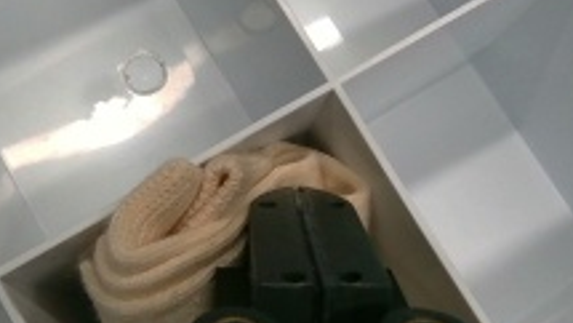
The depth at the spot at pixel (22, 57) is 145 mm.
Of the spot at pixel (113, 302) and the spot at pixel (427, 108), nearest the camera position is the spot at pixel (113, 302).
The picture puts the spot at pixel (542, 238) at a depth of 155 mm.
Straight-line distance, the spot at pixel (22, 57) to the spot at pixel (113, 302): 89 mm.
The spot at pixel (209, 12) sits 136 mm from the camera.
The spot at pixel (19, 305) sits 84 mm from the camera.
